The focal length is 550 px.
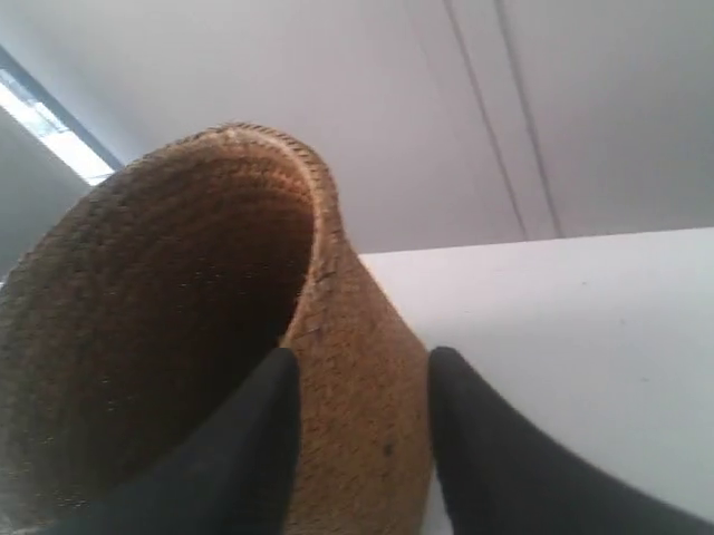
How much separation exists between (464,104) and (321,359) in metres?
0.707

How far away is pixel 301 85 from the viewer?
94.8cm

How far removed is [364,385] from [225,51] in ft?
2.673

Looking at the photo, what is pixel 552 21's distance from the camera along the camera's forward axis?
70.4 cm

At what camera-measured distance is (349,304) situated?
0.271m

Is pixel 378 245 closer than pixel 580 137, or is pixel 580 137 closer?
pixel 580 137

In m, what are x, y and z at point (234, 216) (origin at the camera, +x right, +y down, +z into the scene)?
(-0.092, -0.021, 0.420)

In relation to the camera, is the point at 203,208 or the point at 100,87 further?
the point at 100,87

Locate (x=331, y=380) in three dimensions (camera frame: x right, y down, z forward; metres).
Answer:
(-0.011, 0.064, 0.256)

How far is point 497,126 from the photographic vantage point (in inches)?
33.52

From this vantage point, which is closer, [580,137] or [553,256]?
[553,256]

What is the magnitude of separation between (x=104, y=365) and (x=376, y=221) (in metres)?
0.808

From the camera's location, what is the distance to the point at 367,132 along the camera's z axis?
972 mm

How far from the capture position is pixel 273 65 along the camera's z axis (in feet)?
3.077

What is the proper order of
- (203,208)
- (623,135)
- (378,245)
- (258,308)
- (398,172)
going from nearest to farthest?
(203,208)
(258,308)
(623,135)
(398,172)
(378,245)

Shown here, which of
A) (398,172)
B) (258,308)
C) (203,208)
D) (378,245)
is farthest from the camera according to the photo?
(378,245)

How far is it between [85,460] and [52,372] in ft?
0.211

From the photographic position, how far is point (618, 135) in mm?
806

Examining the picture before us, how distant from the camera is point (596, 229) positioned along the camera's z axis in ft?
3.181

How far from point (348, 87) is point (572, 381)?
0.641 m

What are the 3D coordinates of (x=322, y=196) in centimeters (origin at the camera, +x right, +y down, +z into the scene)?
(-1.6, -2.3, 26.3)

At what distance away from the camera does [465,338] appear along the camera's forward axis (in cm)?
47.0

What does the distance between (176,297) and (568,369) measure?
31.4 centimetres
